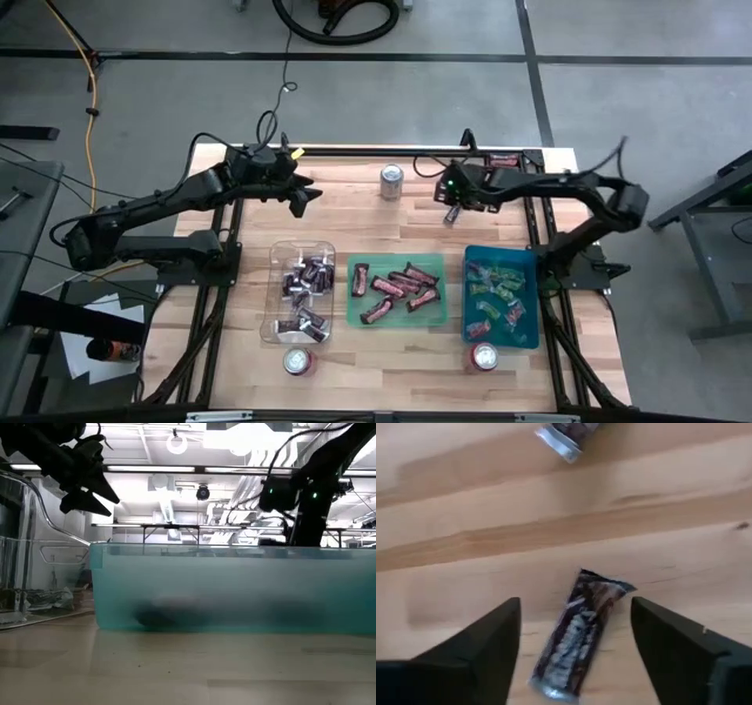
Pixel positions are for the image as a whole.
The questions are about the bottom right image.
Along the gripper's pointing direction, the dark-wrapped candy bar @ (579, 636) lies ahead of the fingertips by 2.5 centimetres.
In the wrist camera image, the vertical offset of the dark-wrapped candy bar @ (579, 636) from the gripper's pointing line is 3.4 centimetres down.
